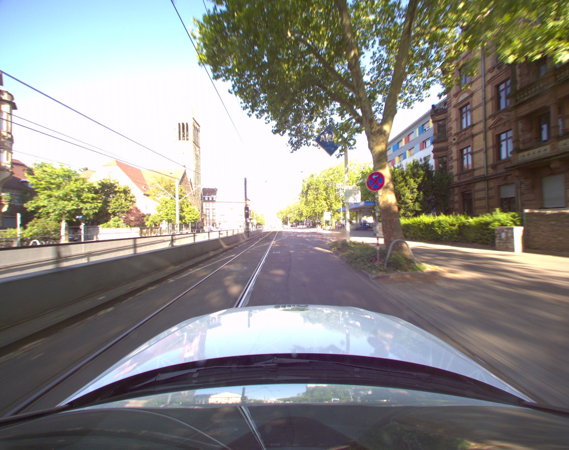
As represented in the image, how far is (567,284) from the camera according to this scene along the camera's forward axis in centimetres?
442

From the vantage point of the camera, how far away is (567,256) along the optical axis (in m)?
7.30

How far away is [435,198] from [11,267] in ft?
80.0

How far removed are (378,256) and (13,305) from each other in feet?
25.6

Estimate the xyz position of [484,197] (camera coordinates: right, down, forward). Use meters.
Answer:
(15.00, -1.96, 16.29)

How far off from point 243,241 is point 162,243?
856 cm

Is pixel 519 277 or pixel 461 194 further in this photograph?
pixel 461 194

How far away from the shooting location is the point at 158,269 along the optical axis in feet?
21.7

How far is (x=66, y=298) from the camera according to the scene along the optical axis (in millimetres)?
3820

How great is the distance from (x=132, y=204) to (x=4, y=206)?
76.3ft

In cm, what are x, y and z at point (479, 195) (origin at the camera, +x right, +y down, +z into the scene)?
(1497, -218, 1670)

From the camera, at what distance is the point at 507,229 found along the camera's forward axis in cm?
902

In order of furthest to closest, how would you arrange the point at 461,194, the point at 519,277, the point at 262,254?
the point at 461,194
the point at 262,254
the point at 519,277

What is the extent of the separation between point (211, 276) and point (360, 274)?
4732 mm

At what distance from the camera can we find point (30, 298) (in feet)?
10.7

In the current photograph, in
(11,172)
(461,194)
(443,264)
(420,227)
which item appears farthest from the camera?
(11,172)

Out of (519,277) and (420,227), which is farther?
(420,227)

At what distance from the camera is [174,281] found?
6.05 meters

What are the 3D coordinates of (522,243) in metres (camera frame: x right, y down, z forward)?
(9.66, 0.80, 8.78)

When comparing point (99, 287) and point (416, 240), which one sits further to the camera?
point (416, 240)

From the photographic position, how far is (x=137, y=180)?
61.7 m

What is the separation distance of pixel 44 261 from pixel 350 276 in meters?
14.6

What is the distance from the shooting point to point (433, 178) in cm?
1754
